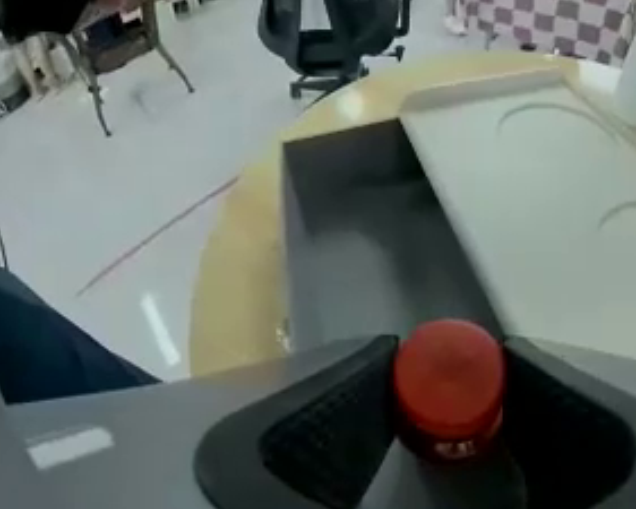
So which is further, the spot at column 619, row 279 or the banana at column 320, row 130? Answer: Not in view
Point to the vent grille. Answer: Not in view
In this image, which is closer: the open white box at column 333, row 231 or the spot at column 331, row 30? Answer: The open white box at column 333, row 231
